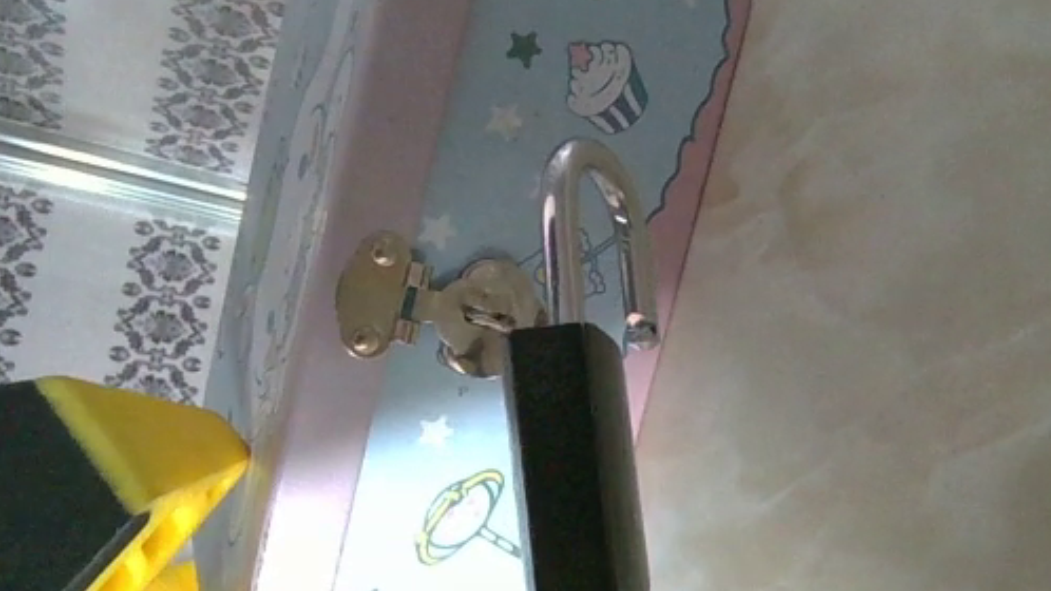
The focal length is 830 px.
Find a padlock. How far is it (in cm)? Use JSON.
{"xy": [585, 570], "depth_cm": 7.9}
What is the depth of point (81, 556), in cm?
13.3
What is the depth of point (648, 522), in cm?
17.5
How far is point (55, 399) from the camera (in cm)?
14.8
